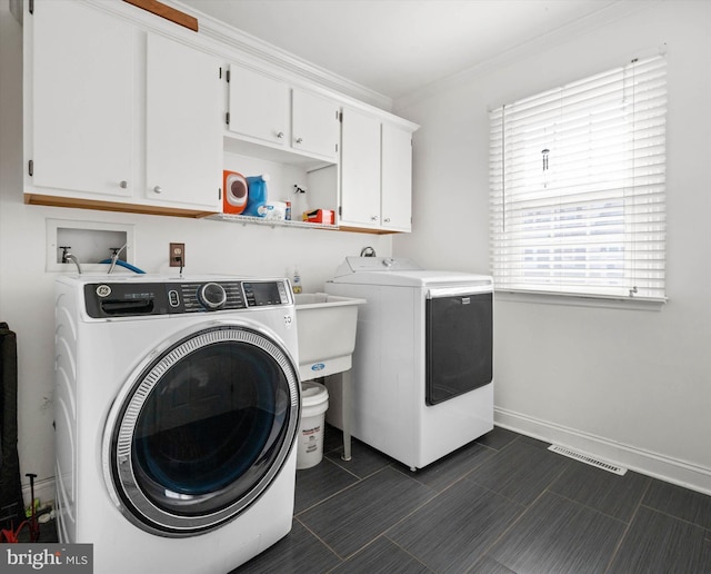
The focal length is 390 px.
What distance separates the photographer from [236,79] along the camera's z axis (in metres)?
2.01

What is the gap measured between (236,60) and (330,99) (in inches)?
25.6

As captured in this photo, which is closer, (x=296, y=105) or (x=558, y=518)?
(x=558, y=518)

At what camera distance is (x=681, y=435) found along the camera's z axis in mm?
1992

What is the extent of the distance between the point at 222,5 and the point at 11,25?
3.15 feet

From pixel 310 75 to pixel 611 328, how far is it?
101 inches

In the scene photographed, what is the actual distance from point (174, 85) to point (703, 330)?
280 cm

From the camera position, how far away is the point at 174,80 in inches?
70.7

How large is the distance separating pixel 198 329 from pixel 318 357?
0.87m

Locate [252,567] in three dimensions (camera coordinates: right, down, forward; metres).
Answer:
(-0.38, 1.03, 1.43)

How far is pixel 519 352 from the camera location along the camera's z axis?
262 centimetres

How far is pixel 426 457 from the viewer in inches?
82.2

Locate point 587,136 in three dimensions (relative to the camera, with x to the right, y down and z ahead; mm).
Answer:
(1349, -877, 2264)

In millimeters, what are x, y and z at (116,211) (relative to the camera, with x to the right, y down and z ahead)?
(-1205, -377, 1956)

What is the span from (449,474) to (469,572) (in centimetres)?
68

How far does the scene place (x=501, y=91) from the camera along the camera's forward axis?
2648 millimetres

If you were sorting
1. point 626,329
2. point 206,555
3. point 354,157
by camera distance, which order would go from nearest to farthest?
1. point 206,555
2. point 626,329
3. point 354,157

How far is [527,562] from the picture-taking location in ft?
4.83

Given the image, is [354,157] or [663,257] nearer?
[663,257]

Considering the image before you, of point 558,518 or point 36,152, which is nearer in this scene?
point 36,152

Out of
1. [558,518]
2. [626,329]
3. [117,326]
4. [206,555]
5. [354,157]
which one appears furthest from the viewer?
[354,157]

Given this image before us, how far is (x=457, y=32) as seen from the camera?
2.35m

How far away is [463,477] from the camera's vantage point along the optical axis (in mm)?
2059
